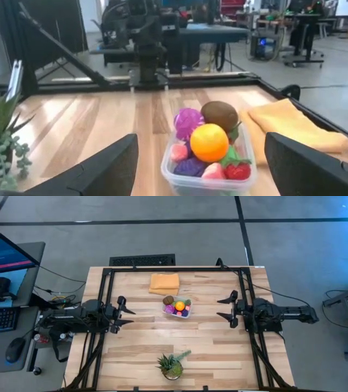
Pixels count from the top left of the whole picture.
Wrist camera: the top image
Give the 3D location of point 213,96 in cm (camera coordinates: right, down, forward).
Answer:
(11.8, -0.3, 69.1)

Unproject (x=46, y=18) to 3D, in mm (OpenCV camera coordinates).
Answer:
(-2073, -1283, 3869)

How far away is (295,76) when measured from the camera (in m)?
3.851

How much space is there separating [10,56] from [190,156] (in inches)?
24.68

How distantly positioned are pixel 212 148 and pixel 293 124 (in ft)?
0.759

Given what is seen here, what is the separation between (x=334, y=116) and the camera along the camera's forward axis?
8.043ft

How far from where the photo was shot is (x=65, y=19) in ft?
13.901

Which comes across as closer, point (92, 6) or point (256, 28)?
point (92, 6)

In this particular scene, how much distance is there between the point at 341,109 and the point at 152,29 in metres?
2.906

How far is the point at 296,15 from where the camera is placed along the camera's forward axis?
4289 mm

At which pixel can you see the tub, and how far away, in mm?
(208, 180), 275 mm

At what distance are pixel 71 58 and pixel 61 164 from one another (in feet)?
1.265

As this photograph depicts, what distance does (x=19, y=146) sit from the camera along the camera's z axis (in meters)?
0.354

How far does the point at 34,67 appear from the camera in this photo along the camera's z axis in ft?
2.294

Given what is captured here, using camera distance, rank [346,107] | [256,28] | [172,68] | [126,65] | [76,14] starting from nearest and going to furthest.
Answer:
[126,65]
[172,68]
[346,107]
[76,14]
[256,28]

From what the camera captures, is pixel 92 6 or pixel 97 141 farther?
pixel 92 6

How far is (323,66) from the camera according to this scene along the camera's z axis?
175.21 inches

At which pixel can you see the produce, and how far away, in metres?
(210, 143), 0.310 metres

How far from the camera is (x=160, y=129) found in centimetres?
50.9
